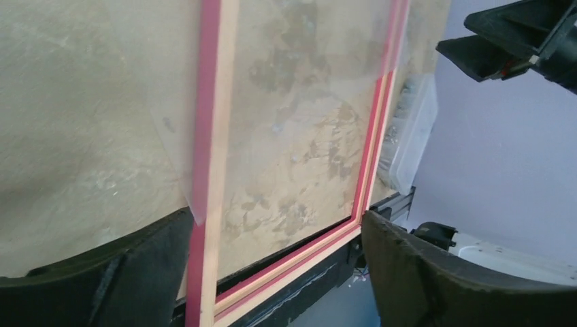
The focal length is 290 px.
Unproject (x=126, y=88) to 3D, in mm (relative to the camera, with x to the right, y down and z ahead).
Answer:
(-94, -44, 164)

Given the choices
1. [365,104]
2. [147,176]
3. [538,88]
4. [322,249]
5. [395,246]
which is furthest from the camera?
[538,88]

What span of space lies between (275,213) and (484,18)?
313 millimetres

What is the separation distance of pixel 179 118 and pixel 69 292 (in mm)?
147

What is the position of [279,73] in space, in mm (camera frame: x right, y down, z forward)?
(-12, -83, 262)

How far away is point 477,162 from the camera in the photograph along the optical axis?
0.720m

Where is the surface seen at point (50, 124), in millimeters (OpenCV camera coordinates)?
(-118, -20, 141)

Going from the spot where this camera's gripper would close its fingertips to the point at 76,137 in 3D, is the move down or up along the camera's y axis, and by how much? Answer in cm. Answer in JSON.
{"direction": "up", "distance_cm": 3.9}

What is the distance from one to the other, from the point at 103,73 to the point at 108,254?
111 mm

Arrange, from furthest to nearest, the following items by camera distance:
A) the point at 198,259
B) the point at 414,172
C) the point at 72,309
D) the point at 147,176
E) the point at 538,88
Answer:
the point at 538,88, the point at 414,172, the point at 198,259, the point at 147,176, the point at 72,309

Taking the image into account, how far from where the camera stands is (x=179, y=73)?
187mm

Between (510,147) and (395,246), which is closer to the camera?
(395,246)

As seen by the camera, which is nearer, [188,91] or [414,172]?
[188,91]

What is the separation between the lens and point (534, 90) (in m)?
0.641

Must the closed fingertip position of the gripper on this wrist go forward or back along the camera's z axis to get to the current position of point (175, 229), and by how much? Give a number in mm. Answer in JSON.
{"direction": "back", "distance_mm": 26}

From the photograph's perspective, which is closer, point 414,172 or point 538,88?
point 414,172

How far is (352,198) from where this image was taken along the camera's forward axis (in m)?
0.476

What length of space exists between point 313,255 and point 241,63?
254mm

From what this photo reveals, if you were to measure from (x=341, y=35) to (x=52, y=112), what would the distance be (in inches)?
11.04

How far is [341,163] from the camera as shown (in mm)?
412

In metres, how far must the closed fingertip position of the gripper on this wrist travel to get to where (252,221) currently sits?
0.142

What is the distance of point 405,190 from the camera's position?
0.573m

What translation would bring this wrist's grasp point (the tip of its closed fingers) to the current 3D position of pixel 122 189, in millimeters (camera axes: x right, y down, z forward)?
(-95, -10, 28)

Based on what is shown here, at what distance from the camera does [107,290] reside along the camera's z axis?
0.077 m

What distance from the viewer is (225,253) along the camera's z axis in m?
0.265

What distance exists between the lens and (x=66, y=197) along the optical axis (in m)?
0.153

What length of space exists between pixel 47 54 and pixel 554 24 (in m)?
0.432
